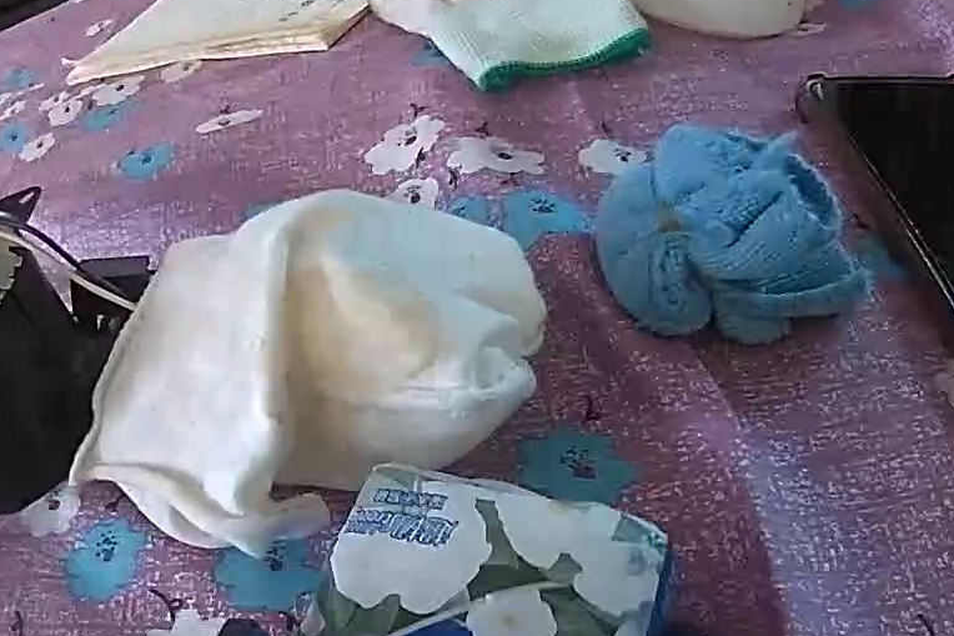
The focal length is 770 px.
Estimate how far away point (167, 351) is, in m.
0.149
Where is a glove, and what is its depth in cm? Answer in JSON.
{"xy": [542, 9], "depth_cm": 24.0}
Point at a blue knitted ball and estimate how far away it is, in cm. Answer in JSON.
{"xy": [732, 246], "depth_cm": 14.3}
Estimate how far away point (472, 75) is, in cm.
24.2
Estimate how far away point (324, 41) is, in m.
0.311
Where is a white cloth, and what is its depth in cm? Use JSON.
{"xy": [332, 347], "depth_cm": 13.4}
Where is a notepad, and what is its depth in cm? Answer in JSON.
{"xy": [231, 9], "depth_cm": 37.7}
